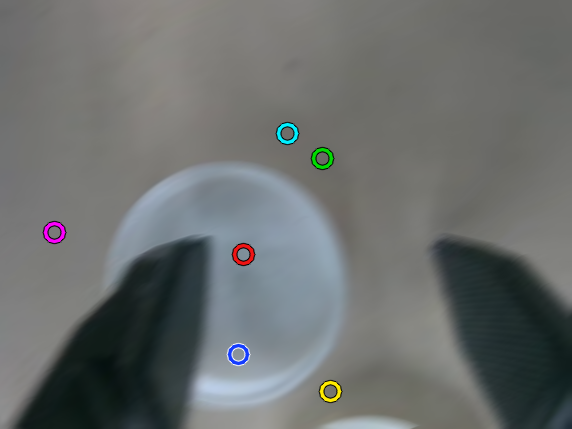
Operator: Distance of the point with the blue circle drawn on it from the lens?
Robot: 4.0 in
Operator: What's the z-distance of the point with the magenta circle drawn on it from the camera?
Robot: 4.3 in
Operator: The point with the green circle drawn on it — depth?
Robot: 4.0 in
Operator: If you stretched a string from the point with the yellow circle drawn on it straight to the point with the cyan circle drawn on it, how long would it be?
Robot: 3.0 in
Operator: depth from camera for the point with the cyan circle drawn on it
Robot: 4.1 in
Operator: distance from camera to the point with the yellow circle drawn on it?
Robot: 3.9 in
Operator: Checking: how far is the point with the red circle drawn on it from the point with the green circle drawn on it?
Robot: 1.4 in
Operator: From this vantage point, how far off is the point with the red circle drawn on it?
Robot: 4.1 in
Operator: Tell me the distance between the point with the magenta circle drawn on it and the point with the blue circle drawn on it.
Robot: 2.7 in
